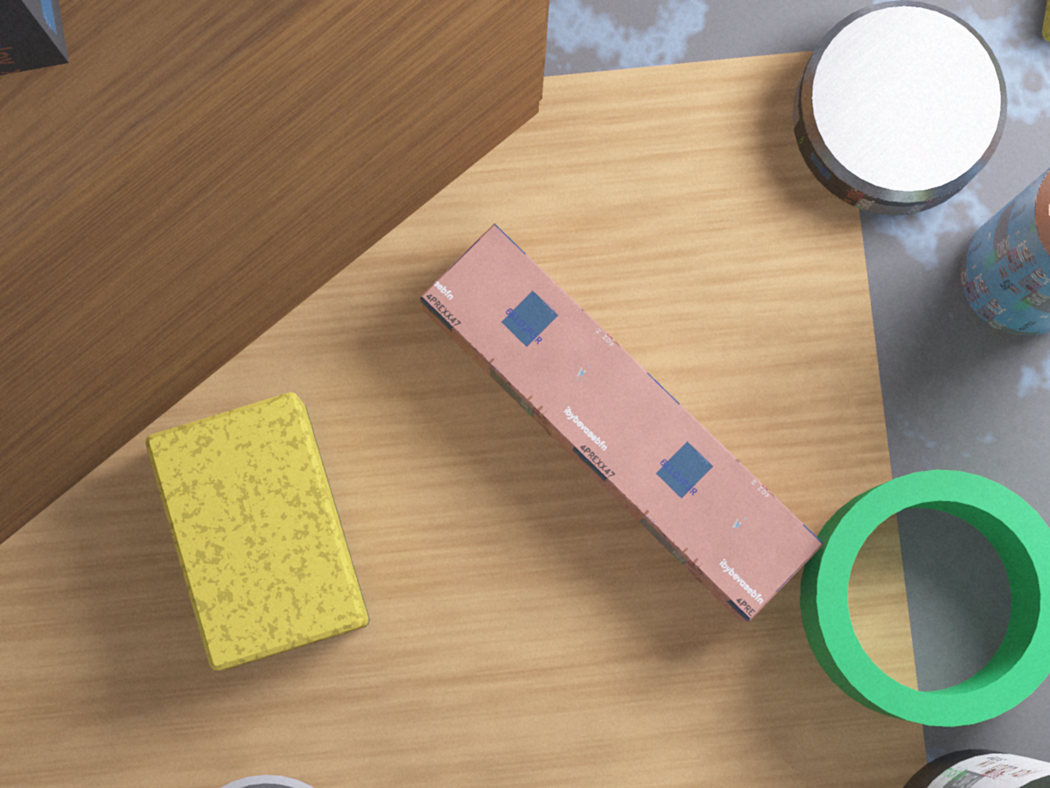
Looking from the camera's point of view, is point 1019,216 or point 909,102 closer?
point 1019,216

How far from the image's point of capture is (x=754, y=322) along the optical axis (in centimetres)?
88.9

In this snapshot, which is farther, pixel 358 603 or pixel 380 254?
pixel 380 254

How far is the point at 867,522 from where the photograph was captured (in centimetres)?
83.2

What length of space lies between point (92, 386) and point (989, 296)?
0.359m

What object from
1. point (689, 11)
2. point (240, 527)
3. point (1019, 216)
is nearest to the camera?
point (1019, 216)

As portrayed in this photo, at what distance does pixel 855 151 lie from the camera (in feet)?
2.830

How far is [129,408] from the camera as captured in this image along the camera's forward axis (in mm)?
827

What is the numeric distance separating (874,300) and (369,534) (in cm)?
23.4

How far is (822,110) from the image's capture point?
86.4 cm

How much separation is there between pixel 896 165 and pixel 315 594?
292mm

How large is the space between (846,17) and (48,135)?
41.8cm

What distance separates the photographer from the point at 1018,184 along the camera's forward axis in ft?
2.946

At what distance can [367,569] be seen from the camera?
0.876 meters

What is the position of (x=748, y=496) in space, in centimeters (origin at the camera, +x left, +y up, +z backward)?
(-8.9, -4.1, -84.2)

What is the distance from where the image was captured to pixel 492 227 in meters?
0.854

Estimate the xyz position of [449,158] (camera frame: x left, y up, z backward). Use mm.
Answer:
(30, 95, -851)

